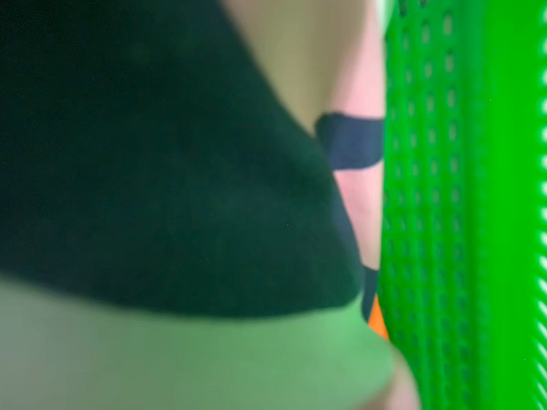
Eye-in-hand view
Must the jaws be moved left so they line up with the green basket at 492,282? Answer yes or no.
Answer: No
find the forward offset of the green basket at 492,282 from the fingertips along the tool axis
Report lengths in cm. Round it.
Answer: 1 centimeter
